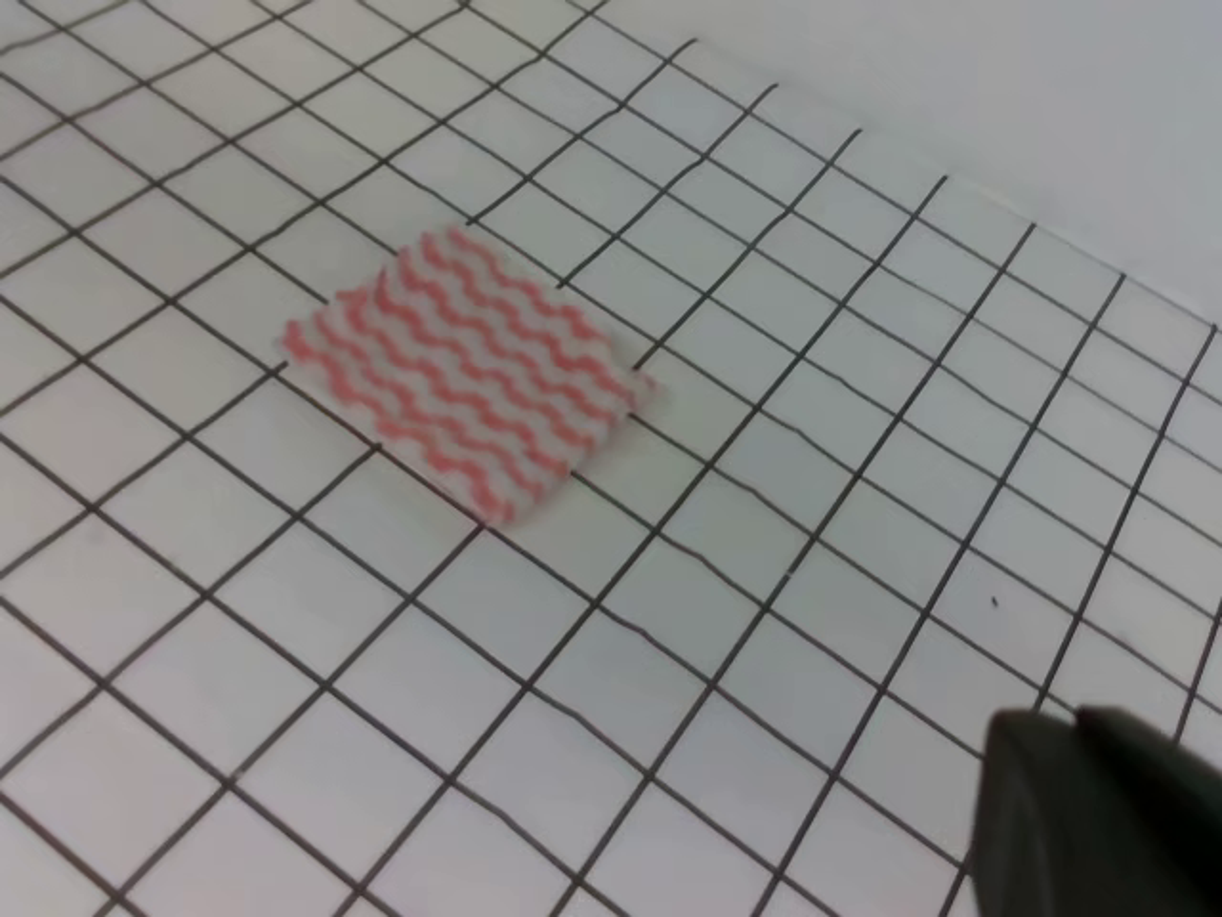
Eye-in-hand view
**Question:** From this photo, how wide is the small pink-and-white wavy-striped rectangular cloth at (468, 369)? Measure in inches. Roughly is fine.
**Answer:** 4 in

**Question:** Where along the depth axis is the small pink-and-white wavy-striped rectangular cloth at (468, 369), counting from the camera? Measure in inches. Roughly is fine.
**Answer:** 16 in

